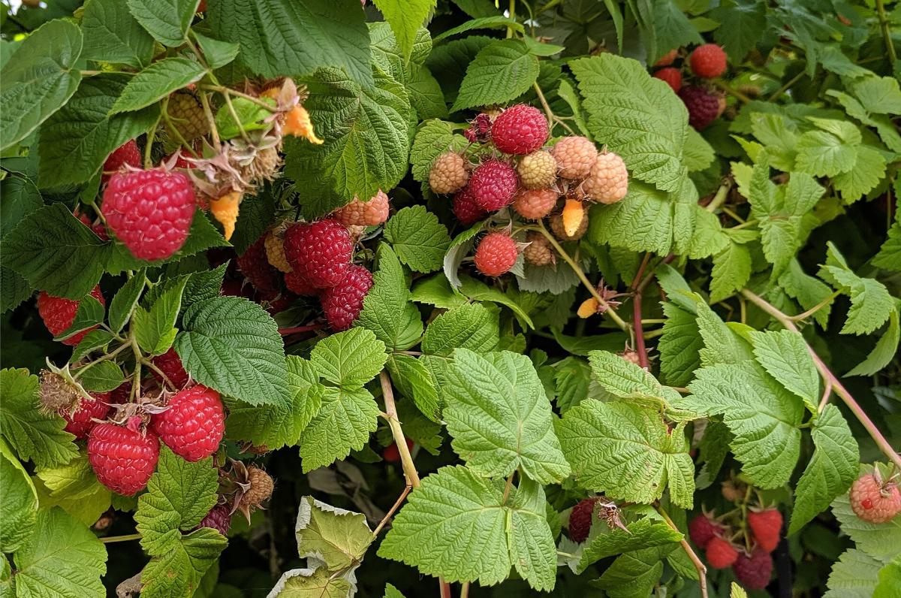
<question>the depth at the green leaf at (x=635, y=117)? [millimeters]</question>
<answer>Depth: 386 millimeters.</answer>
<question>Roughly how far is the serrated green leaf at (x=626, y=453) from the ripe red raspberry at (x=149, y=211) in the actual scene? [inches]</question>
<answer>Roughly 7.0 inches in a straight line.</answer>
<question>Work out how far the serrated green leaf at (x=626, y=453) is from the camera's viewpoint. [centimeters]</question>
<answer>Around 32.6 centimeters.</answer>
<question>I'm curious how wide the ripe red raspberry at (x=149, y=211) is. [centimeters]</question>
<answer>My estimate is 2.4 centimeters.</answer>
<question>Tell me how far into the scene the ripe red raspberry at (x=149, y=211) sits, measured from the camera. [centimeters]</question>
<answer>I'd estimate 24.2 centimeters.</answer>
